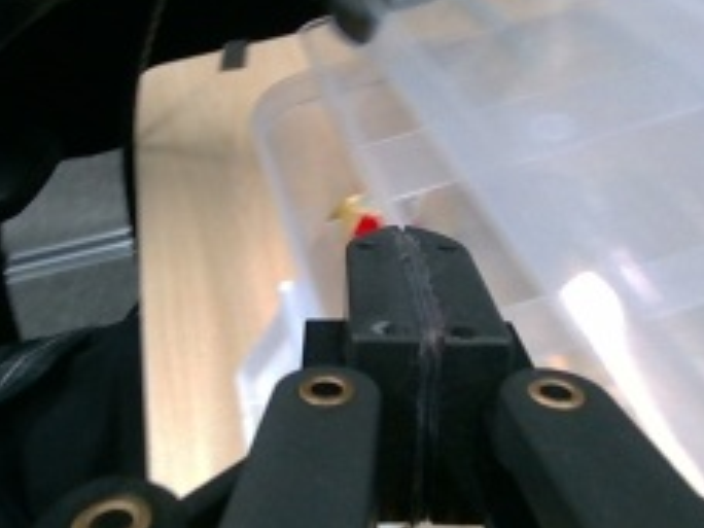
Tell me the distance between the camera and the point at [495, 458].
Answer:
approx. 74 millimeters
Distance between the point at [183, 233] and the point at [47, 279] please
Answer:
approx. 1075 millimeters
the point at [47, 279] further from lens than the point at [10, 211]
Answer yes or no.
Answer:
yes
Looking at this photo, what's the depth of the point at [177, 430]?
Answer:
approx. 320 millimeters
Relative to the camera, is the point at [183, 233] farther off than the point at [23, 267]? Answer yes or no.
Answer:
no
How far apart are the point at [1, 365] and the point at [495, 458] in real space, point to point?
Answer:
approx. 421 millimeters
Report the depth value at the point at [1, 365].
Answer:
approx. 420 millimeters
